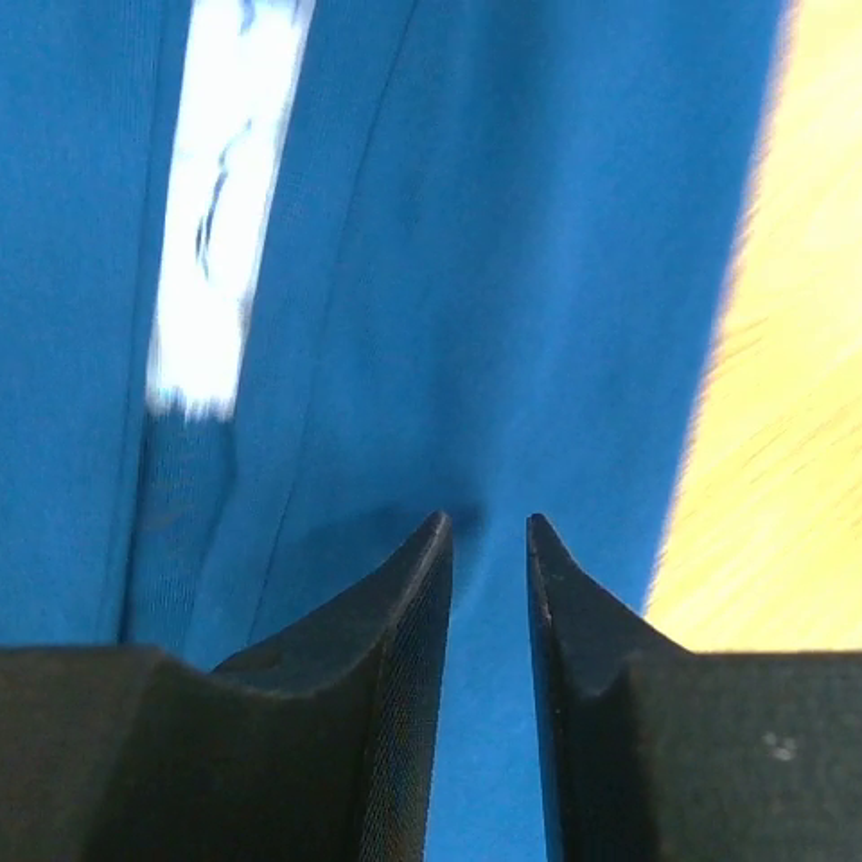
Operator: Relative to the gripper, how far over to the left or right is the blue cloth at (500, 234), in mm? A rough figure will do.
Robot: right: 3
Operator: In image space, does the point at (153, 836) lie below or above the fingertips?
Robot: below
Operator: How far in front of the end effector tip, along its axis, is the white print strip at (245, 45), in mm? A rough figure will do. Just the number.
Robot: 49
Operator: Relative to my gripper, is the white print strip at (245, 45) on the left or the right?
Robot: left
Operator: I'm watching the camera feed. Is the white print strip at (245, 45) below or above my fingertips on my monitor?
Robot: above
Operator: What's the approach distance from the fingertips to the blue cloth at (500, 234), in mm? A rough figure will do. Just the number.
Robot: 49
